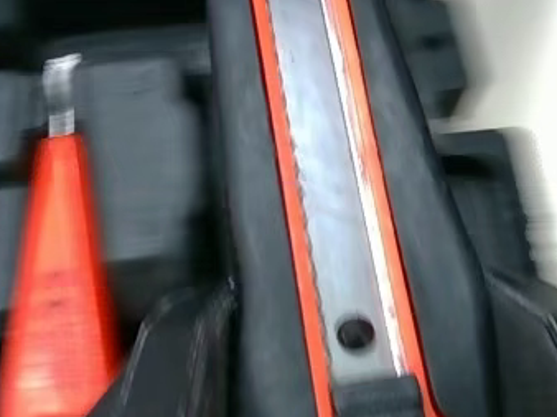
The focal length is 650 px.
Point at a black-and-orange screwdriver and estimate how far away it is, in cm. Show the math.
Position in the image: (60, 360)
Opposite edges: (10, 317), (116, 333)
Size in pixels = √((116 - 10)² + (333 - 317)²) = 107 px
Actual size ≈ 1.5 cm
Depth = focal length · actual size / size in pixels = 650 · 1.5 / 107 = 9.1 cm
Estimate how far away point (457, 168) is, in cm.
10.6
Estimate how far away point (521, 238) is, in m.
0.10
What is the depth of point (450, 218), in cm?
9.4
